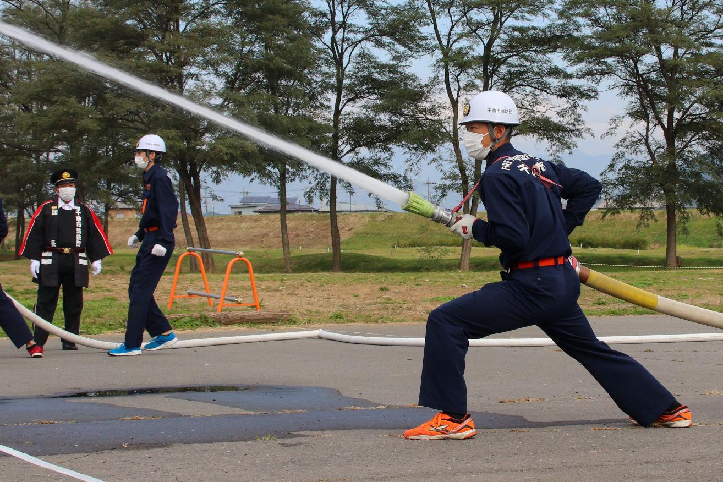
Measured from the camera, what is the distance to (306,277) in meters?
25.3

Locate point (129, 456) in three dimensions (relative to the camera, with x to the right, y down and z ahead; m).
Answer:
(-1.27, 1.18, 5.22)

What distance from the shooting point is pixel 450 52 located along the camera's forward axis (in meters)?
42.9

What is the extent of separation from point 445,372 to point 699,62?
4150cm

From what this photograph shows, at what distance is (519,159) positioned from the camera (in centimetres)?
570

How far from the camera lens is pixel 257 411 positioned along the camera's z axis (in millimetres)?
6797

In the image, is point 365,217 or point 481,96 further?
point 365,217

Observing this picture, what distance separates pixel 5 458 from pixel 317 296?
528 inches

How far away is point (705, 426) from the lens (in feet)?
20.0

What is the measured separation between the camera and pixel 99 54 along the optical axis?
110 feet

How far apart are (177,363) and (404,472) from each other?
517 cm

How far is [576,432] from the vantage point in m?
5.90

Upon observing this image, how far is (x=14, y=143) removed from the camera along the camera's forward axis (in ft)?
136

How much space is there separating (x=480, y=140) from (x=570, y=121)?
39.2 metres

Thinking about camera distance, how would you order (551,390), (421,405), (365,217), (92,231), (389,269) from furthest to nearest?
1. (365,217)
2. (389,269)
3. (92,231)
4. (551,390)
5. (421,405)

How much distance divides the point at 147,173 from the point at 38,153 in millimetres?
33742

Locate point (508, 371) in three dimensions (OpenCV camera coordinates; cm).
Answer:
(138, 122, 884)

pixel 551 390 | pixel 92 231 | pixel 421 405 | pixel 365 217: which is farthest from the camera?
pixel 365 217

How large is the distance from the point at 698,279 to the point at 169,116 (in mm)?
20219

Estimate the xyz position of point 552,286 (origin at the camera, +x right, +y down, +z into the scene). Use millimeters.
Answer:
(1153, 277, 5650)

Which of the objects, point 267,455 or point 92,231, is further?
point 92,231

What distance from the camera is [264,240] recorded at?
72.4m

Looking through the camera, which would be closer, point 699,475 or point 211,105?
point 699,475
